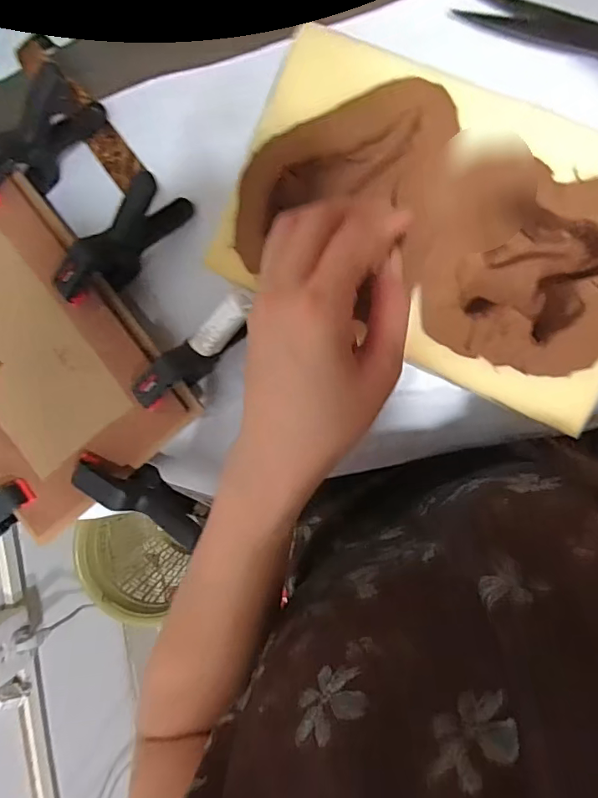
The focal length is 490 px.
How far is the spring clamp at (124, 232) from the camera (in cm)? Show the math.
Opposite edges: (157, 185), (59, 293)
True span: about 10.4 cm
Span in the image = sqrt((157 - 59)^2 + (293 - 185)^2) = 146 px
Depth = focal length * true span / span in the image = 490 * 10.4 / 146 = 34.9 cm
